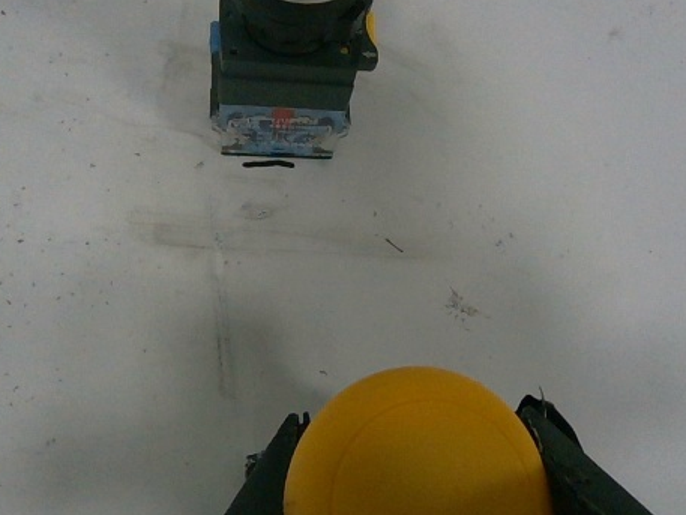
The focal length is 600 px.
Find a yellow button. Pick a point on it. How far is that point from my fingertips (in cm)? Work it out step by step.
Where the fingertips would meet: pixel (386, 422), depth ≈ 10.0 cm
Yellow button: pixel (419, 505), depth ≈ 7.3 cm
Ahead = object depth − fingertip depth = 7.3 − 10.0 = -2.7 cm
Right of the fingertips ≈ 0.2 cm
Down from the fingertips ≈ 0.4 cm
Straight-line distance = √(ahead² + right² + down²) = √((-2.7)² + 0.2² + 0.4²) = 2.7 cm
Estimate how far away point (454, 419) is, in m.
0.08
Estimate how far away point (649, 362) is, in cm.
17.2
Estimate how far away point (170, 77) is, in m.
0.17
